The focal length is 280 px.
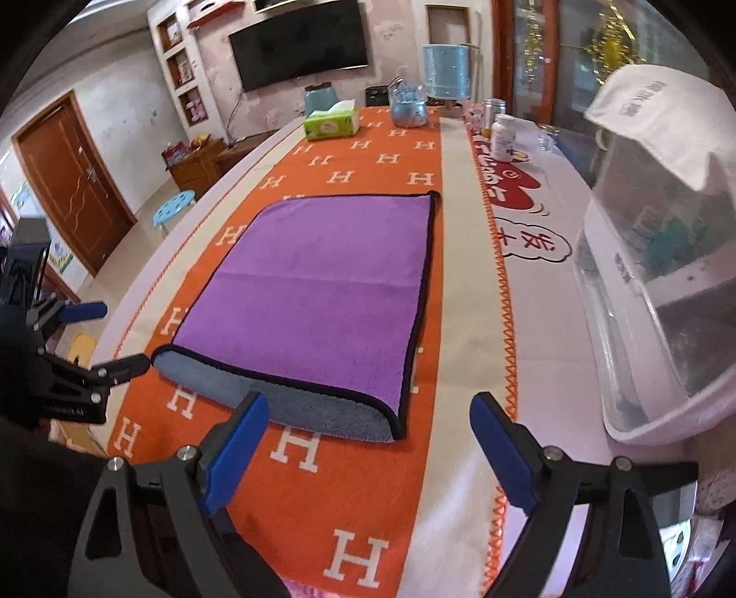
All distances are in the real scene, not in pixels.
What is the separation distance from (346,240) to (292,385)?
205 millimetres

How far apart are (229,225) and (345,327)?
32.4cm

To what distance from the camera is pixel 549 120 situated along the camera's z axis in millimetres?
589

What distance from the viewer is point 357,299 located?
0.980ft

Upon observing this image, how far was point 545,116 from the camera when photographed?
60.2 cm

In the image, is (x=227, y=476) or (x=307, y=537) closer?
(x=227, y=476)

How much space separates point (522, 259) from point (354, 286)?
0.699ft

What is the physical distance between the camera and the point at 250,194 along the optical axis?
0.496 metres

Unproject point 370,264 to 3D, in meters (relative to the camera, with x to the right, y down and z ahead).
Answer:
(0.002, -0.060, 0.326)

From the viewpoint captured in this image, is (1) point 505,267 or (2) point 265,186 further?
(2) point 265,186

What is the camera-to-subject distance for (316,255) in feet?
1.140

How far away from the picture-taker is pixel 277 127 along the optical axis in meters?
2.012

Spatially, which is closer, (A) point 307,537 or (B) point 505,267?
(A) point 307,537

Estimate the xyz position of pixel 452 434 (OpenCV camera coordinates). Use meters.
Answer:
(0.068, 0.097, 0.210)

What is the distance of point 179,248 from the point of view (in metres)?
0.429

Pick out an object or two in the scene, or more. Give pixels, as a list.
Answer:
- white plastic box (667, 295)

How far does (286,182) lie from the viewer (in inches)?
19.69

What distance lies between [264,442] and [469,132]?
779 millimetres
